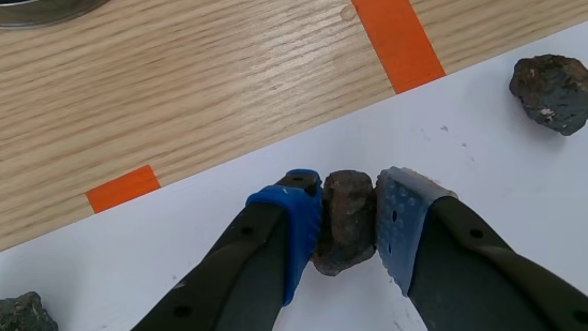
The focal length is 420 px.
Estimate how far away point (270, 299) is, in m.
0.11
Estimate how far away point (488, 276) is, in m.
0.09
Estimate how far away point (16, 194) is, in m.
0.12
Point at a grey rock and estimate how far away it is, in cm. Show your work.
Position in the image: (551, 84)
Edge pixels: (537, 122), (567, 57)
Apparent size = √((567 − 537)² + (122 − 57)²) = 72 px
Actual size ≈ 2.2 cm
Depth = focal length × actual size / apparent size = 420 × 2.2 / 72 = 12.8 cm
